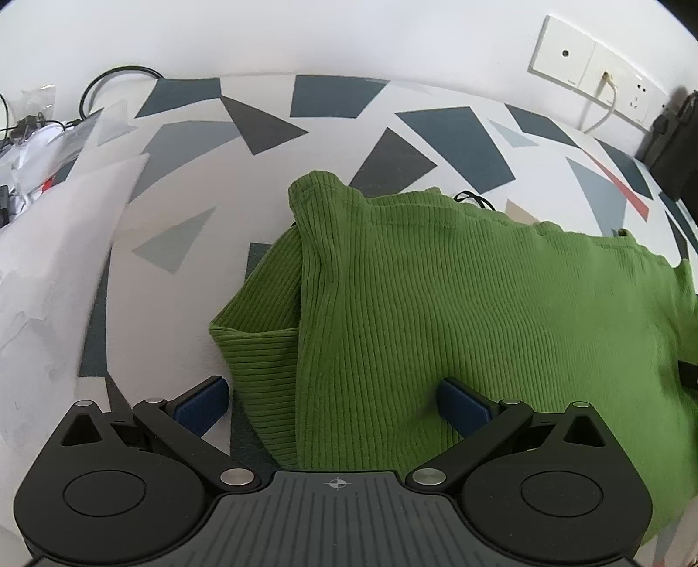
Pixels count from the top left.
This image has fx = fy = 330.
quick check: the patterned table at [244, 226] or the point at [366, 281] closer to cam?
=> the point at [366, 281]
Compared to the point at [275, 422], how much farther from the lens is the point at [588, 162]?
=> approximately 16.4 cm
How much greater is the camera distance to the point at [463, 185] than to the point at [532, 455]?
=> approximately 17.5 cm
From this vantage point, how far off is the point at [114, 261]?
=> approximately 18.8 cm
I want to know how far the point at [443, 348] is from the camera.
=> approximately 14.0 cm
